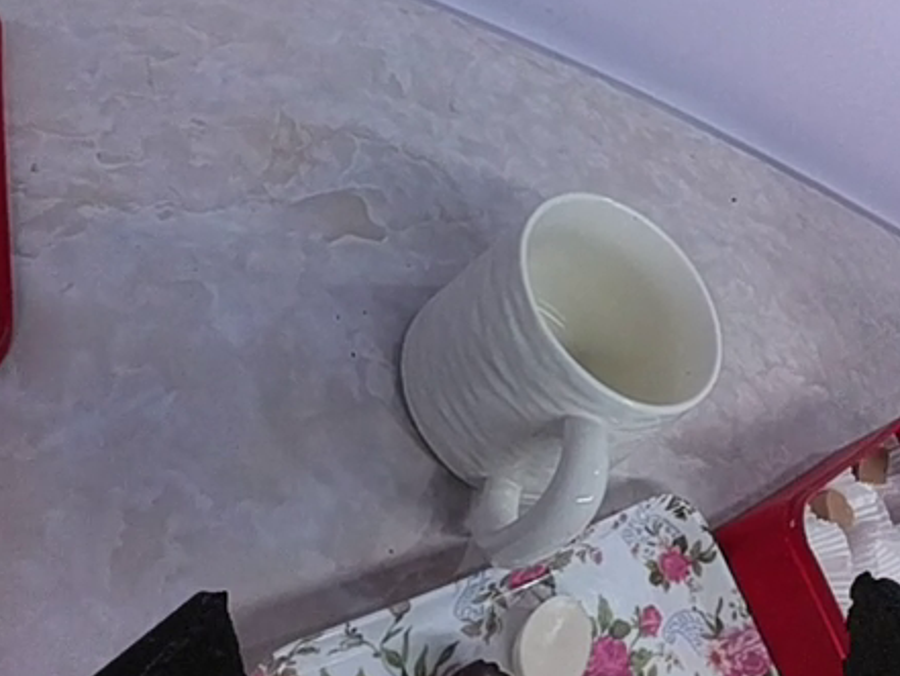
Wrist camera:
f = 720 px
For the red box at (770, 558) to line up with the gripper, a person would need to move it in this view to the left.
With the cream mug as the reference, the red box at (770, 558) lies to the right in the picture.
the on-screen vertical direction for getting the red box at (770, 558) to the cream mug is up
